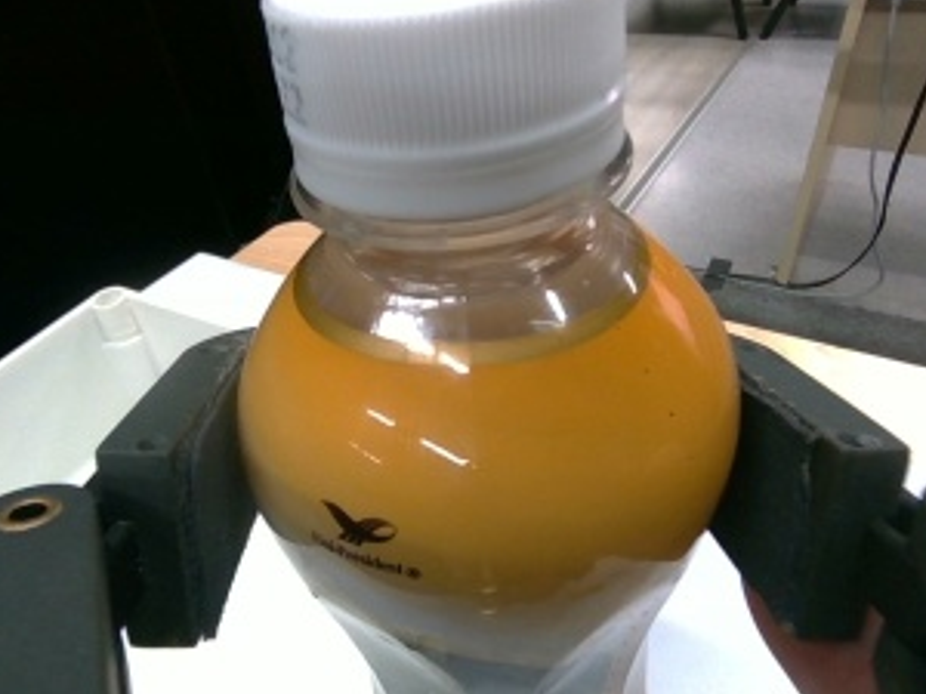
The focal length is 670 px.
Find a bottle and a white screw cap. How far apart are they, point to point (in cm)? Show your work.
Bottle: pixel (492, 390), depth ≈ 6.6 cm
White screw cap: pixel (452, 81), depth ≈ 5.5 cm
Gap across the image ≈ 2.6 cm
Depth gap = 6.6 − 5.5 = 1.1 cm
Total distance = √(gap across the image² + depth gap²) = √(2.6² + 1.1²) = 2.8 cm
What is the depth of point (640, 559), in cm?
7.0
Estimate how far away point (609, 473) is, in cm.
6.6
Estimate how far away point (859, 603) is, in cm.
7.3
